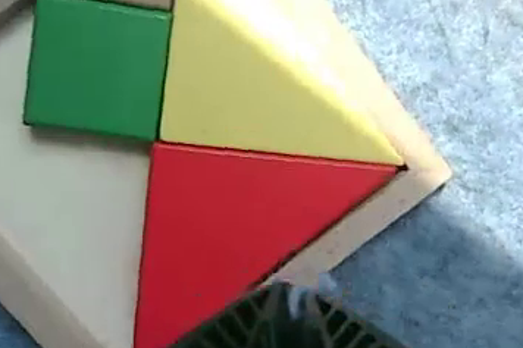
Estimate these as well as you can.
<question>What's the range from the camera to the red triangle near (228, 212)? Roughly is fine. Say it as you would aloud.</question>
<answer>eighteen centimetres</answer>
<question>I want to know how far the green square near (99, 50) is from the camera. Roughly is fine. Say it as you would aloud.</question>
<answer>eighteen centimetres</answer>
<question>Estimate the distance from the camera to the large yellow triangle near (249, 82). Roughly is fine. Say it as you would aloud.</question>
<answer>eighteen centimetres</answer>
